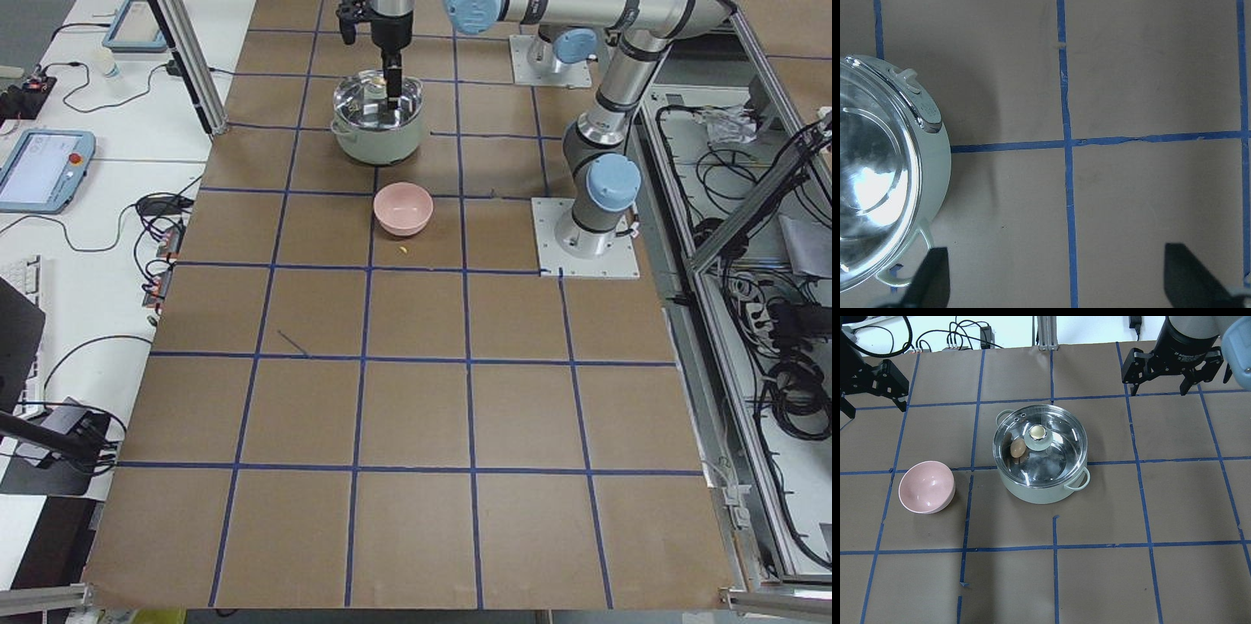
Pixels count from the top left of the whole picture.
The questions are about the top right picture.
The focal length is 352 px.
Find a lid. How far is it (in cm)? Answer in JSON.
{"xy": [851, 186], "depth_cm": 43.2}
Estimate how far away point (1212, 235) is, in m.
0.470
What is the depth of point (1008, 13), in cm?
46.2
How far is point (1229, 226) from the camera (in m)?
0.469
